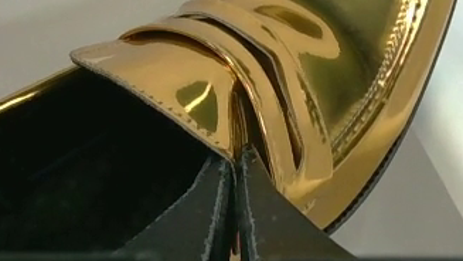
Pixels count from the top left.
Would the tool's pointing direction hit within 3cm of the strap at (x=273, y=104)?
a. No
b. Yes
b
